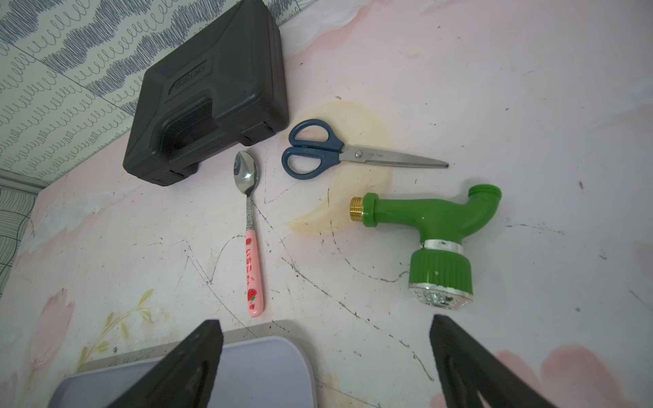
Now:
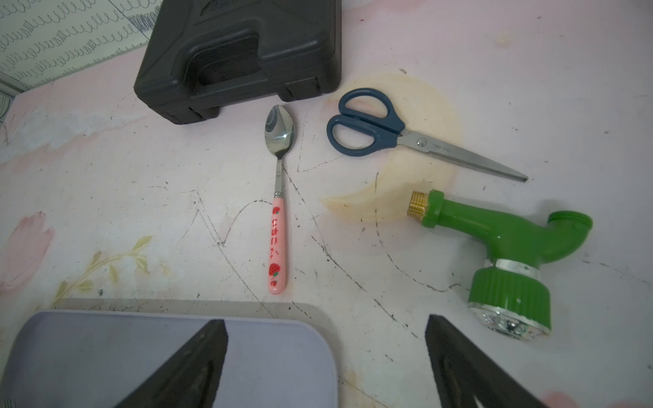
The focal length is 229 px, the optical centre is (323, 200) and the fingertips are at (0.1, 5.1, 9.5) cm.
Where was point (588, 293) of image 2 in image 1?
[514, 254]
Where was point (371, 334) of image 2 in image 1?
[340, 334]
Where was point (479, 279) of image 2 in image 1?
[413, 262]
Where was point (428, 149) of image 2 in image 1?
[364, 159]
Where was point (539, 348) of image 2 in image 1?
[474, 313]
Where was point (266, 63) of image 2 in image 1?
[220, 121]
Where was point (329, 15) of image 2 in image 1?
[264, 71]
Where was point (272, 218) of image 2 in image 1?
[246, 248]
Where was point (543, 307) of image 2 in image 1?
[461, 275]
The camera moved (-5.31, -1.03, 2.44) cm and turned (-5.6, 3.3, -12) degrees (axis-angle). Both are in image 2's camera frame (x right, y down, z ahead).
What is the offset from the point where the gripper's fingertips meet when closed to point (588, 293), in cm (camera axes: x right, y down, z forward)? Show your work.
In image 1: (514, 254)
Lens distortion: small
Without the rotation = (514, 254) rotated by (5.6, -3.3, 12) degrees = (477, 264)
Parallax in x = 477 - 588 = -111 px
Pixels from centre = 477 - 323 = 154 px
Depth = (focal length * move right - pixels from centre * move ahead) / parallax = (229 * (-5.31) - 154 * 2.44) / (-111) = (-1215.99 - 375.76) / (-111) = -1591.75 / (-111) = 14.3 cm
Right of the camera: about 16.7 cm
Down from the camera: about 5.5 cm
From the fingertips = (right, down, depth) - fingertips = (16.7, 5.5, 14.3) - (0.1, 5.1, 9.5) = (16.6, 0.4, 4.8) cm
Is that point where the fingertips would close? no
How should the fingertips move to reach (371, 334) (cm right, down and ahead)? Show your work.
In image 1: (340, 334)
Lens distortion: small
Without the rotation = (340, 334) rotated by (5.6, -3.3, 12) degrees = (302, 305)
Parallax in x = 302 - 371 = -69 px
Pixels from centre = 302 - 323 = -21 px
Depth = (focal length * move right - pixels from centre * move ahead) / parallax = (229 * (-5.31) - (-21) * 2.44) / (-69) = (-1215.99 - (-51.24)) / (-69) = -1164.75 / (-69) = 16.9 cm
Right of the camera: about 3.6 cm
Down from the camera: about 9.2 cm
From the fingertips = (right, down, depth) - fingertips = (3.6, 9.2, 16.9) - (0.1, 5.1, 9.5) = (3.5, 4.1, 7.4) cm
Is that point where the fingertips would close? no
